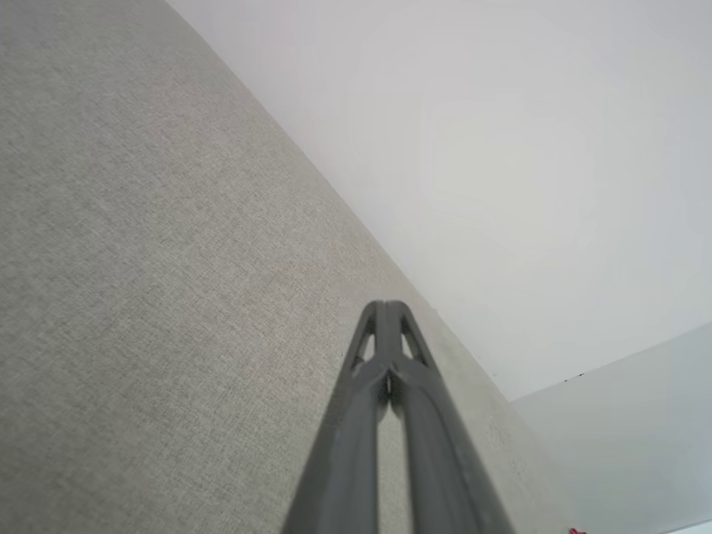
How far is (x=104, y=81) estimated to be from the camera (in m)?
0.256

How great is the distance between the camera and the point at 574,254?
2.162 feet

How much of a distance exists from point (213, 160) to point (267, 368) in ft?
0.562

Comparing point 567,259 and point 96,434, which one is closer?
point 96,434

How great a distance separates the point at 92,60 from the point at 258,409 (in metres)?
0.262

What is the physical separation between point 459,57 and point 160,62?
401 mm

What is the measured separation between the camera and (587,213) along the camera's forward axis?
0.613m

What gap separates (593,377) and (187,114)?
92.3 centimetres

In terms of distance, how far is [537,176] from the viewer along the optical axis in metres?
0.594

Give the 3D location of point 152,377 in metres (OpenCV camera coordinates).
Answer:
(-0.095, 0.052, 0.182)

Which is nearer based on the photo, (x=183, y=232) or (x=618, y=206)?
(x=183, y=232)

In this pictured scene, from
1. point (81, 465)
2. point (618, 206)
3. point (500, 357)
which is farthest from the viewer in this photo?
point (500, 357)

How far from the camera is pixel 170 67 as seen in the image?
12.84 inches

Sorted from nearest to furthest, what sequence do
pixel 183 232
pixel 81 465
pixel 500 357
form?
pixel 81 465
pixel 183 232
pixel 500 357

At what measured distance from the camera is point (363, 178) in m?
0.644

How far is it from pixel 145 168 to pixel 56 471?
17.1 cm

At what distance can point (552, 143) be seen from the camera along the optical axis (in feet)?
1.834

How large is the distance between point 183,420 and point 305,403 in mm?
76

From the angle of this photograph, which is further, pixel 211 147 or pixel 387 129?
pixel 387 129

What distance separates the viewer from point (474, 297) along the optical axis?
2.436ft

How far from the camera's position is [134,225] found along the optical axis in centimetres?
21.3

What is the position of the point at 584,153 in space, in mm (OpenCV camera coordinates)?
(369, -185, 555)

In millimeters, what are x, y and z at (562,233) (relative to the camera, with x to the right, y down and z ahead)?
(378, -62, 640)
